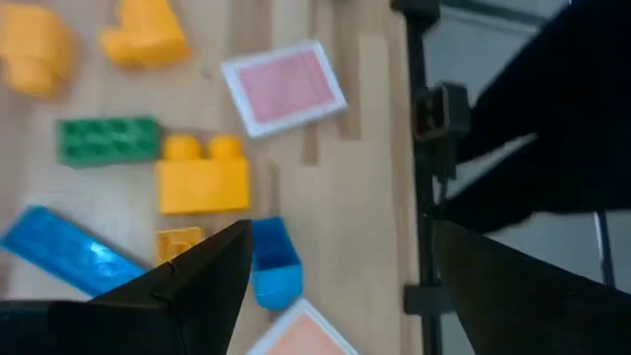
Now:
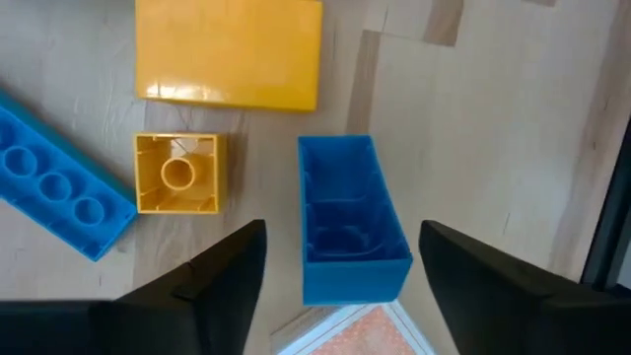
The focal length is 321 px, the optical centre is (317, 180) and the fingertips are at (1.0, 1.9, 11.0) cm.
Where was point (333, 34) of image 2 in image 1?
[255, 166]
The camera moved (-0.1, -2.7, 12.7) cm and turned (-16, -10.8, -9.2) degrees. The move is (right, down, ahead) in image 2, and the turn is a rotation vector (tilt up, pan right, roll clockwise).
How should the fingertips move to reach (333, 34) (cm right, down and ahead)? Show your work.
Same point in image 1: (255, 166)
Lens distortion: small, but there's too little parallax to triangulate reliably
Depth by eye ~ 14.2 cm
Right of the camera = (x - centre x) * depth / focal length = (333 - 317) * 14.2 / 321 = 0.7 cm
Down from the camera = (y - centre y) * depth / focal length = (34 - 180) * 14.2 / 321 = -6.5 cm
Offset = (right, down, depth) - fingertips = (0.7, -6.5, 14.2) - (1.0, 1.9, 11.0) = (-0.3, -8.4, 3.2) cm
If I closed now, would that point be between the fingertips? no
